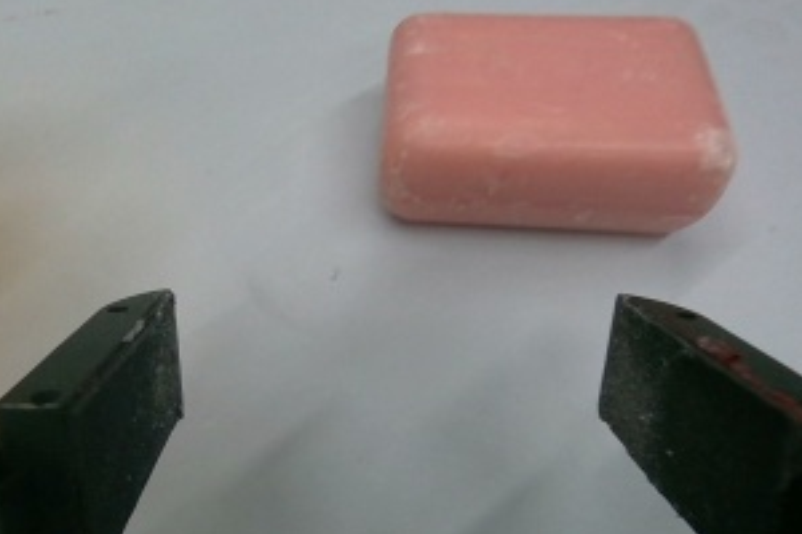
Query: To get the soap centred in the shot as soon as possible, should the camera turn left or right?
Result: right
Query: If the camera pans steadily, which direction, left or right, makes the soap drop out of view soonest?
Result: left
